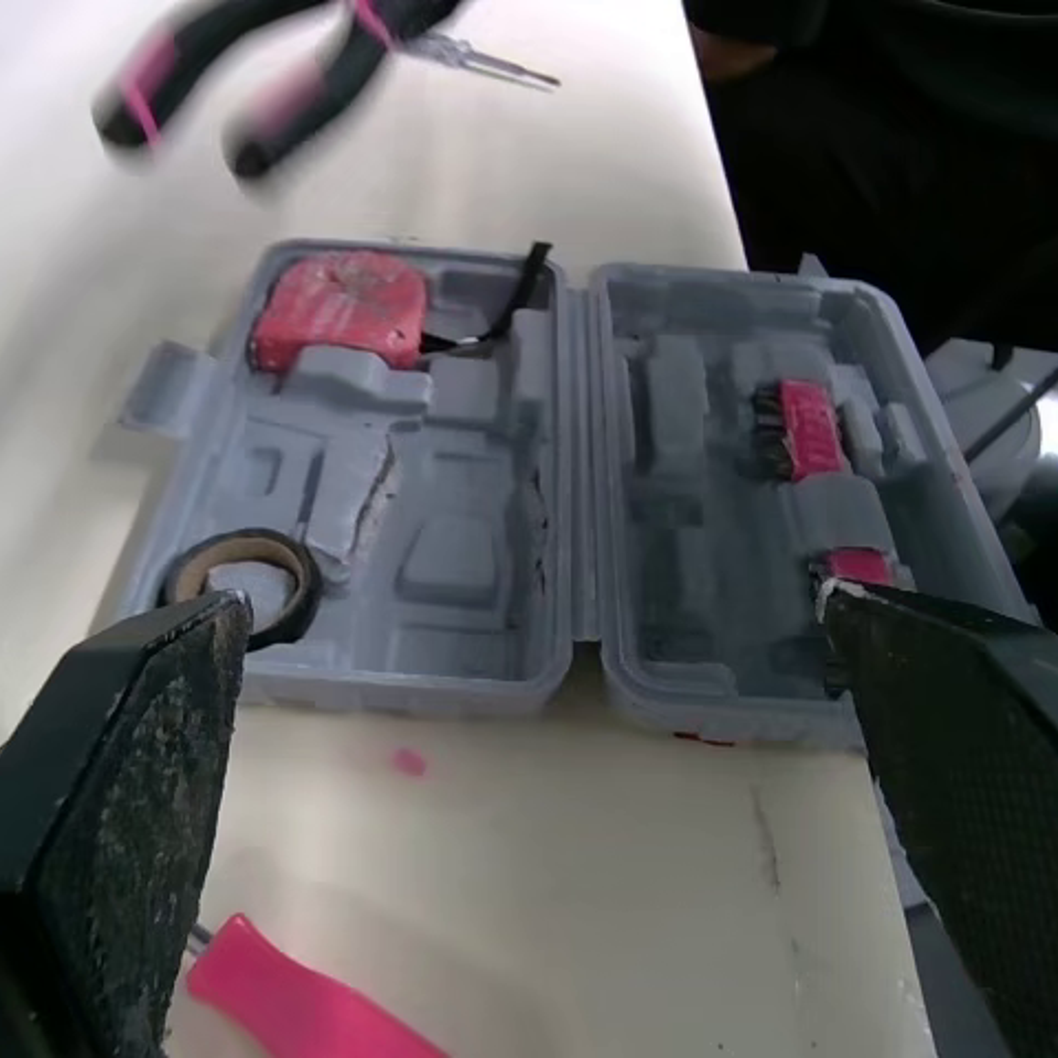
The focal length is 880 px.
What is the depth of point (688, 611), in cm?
24.2
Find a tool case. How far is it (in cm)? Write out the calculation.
Pixel: (536, 497)
Opposite edges: (176, 462), (993, 527)
Apparent span = √((993 - 176)² + (527 - 462)²) = 820 px
Real span ≈ 24.6 cm
Distance from the camera = focal length × real span / apparent span = 880 × 24.6 / 820 = 26.4 cm
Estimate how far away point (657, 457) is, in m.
0.280
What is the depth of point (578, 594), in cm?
23.5
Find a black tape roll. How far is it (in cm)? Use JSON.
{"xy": [247, 545], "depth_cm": 24.8}
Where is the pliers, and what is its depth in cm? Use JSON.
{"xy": [175, 60], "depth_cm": 22.2}
